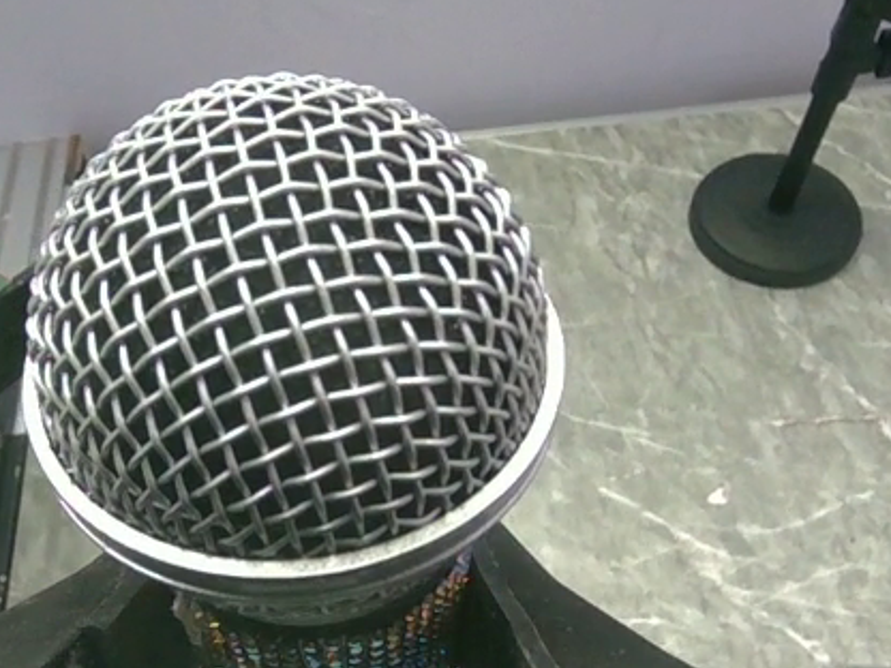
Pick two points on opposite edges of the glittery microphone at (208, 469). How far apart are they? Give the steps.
Real span ≈ 4.2 cm
Endpoints: (29, 423), (472, 539)
Span in the image = sqrt((472 - 29)^2 + (539 - 423)^2) = 458 px
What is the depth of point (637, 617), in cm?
52.5
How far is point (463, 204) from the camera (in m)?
0.086
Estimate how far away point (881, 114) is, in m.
0.709
